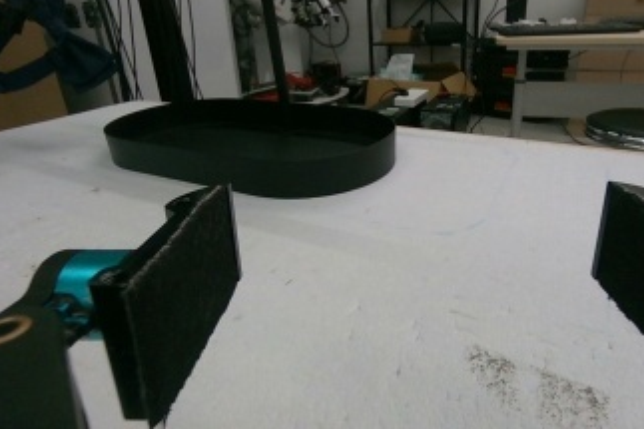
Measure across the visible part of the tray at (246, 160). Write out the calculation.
True size ≈ 25.7 cm
Edge pixels: (106, 137), (394, 158)
Apparent size = sqrt((394 - 106)^2 + (158 - 137)^2) = 289 px
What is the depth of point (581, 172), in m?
0.343
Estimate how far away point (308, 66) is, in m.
3.437
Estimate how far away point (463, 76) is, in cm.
276.5
